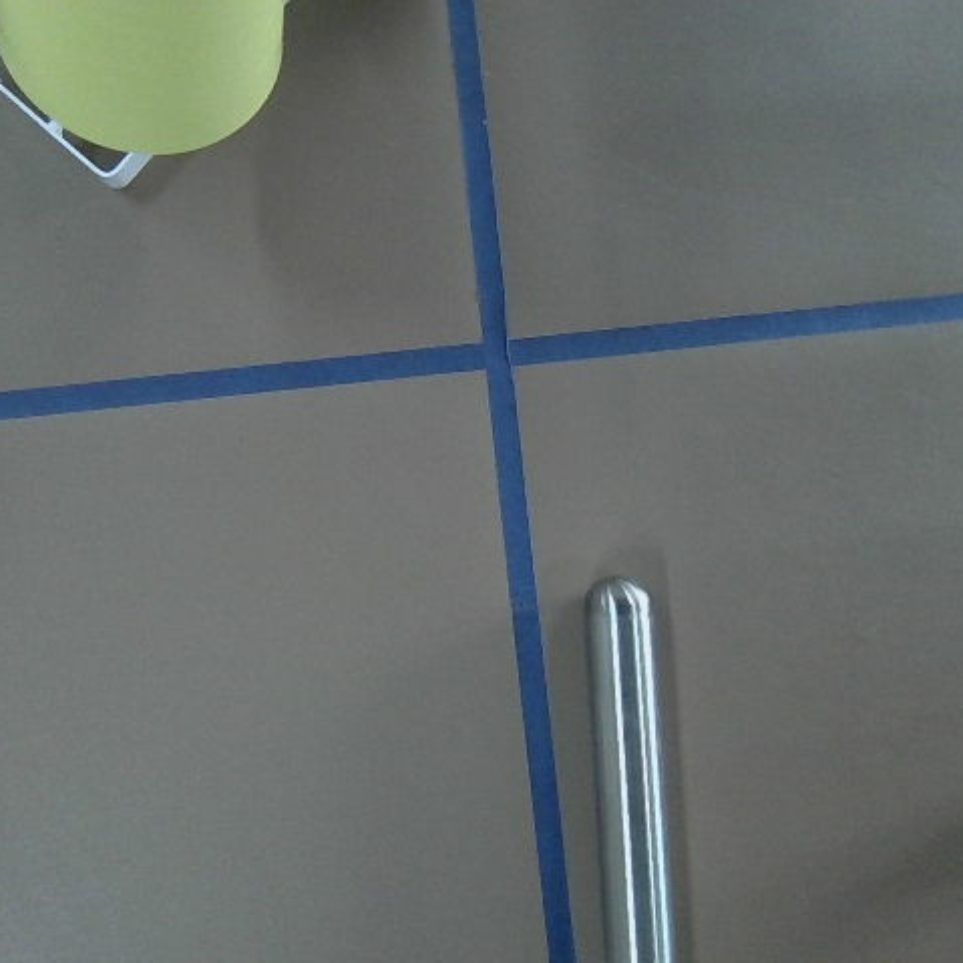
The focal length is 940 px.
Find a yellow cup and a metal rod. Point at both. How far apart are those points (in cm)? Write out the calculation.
Yellow cup: pixel (157, 77), depth ≈ 22.5 cm
Metal rod: pixel (622, 660), depth ≈ 32.9 cm
Difference in the image plane ≈ 20.9 cm
Depth difference = 32.9 - 22.5 = 10.4 cm
Distance = √(difference in the image plane² + depth difference²) = √(20.9² + 10.4²) = 23.3 cm
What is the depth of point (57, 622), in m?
0.327
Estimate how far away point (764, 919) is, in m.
0.344
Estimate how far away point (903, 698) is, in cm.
34.6
